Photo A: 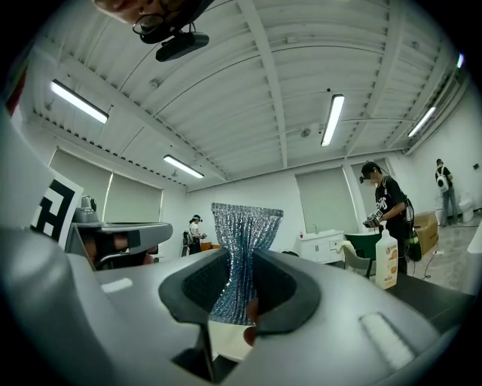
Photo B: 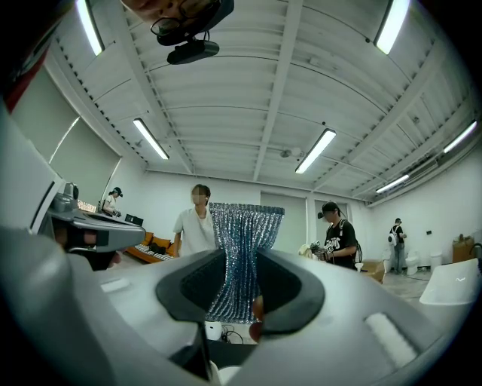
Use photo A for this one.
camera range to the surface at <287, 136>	2.09 meters
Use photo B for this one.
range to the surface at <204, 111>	1.50 meters
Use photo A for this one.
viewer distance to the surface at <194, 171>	2.52 meters
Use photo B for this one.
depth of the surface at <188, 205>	2.89 meters
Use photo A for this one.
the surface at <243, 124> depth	1.76 meters
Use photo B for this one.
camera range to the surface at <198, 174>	3.07 meters
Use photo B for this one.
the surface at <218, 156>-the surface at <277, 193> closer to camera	The surface at <218, 156>
